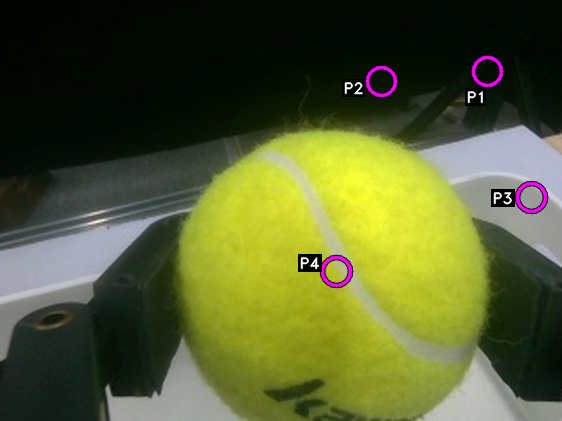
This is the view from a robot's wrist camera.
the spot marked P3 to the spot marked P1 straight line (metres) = 1.30
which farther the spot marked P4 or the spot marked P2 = spot marked P2
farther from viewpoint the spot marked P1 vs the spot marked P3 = spot marked P1
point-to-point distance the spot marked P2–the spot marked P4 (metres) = 1.26
